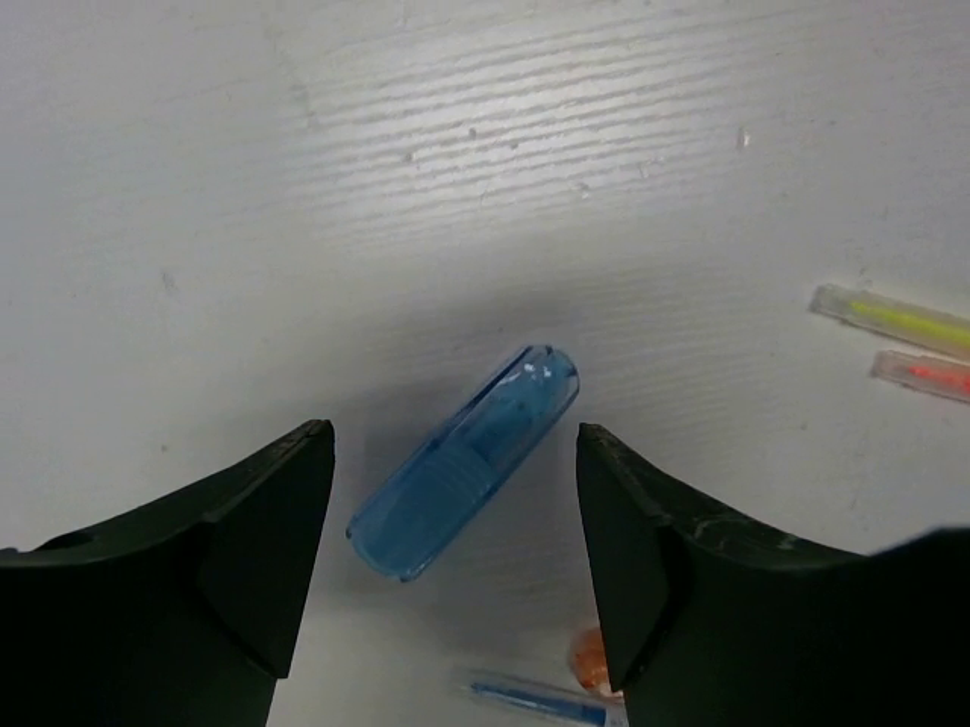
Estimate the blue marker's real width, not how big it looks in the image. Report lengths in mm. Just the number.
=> 24
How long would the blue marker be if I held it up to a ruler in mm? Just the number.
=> 85
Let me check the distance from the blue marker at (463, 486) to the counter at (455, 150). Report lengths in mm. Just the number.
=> 94
